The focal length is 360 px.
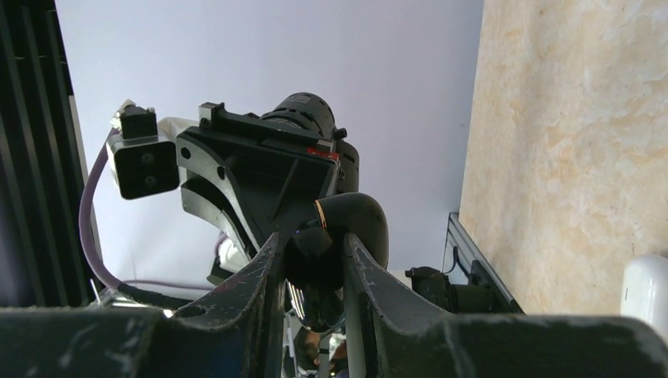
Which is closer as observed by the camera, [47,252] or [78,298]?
[47,252]

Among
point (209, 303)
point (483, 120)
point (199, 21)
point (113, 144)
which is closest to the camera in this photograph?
point (209, 303)

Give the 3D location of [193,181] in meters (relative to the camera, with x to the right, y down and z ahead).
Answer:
(-0.095, -0.005, 0.239)

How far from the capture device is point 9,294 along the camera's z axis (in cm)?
186.1

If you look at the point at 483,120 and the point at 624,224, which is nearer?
the point at 624,224

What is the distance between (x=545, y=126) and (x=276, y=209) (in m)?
0.409

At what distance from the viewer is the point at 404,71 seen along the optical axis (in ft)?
2.540

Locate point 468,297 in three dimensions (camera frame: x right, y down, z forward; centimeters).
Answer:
(21.6, 17.4, 57.9)

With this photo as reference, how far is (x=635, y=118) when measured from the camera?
0.310m

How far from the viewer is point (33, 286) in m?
1.984

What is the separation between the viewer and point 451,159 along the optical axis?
82.5cm

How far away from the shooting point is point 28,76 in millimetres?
1921

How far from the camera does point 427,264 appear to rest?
2.996 feet

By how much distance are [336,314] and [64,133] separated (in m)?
2.620

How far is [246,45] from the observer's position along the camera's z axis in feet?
2.568

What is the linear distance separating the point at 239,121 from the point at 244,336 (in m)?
0.188

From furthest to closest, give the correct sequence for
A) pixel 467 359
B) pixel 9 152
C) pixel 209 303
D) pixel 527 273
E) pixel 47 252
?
pixel 47 252
pixel 9 152
pixel 527 273
pixel 209 303
pixel 467 359

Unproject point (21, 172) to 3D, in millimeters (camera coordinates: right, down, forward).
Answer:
(-1718, -88, 1911)

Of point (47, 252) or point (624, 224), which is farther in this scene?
point (47, 252)

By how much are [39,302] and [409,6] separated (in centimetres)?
249.3

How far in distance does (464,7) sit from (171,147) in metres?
0.698

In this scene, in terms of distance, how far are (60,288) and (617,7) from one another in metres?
2.773

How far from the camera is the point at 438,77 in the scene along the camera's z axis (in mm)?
772
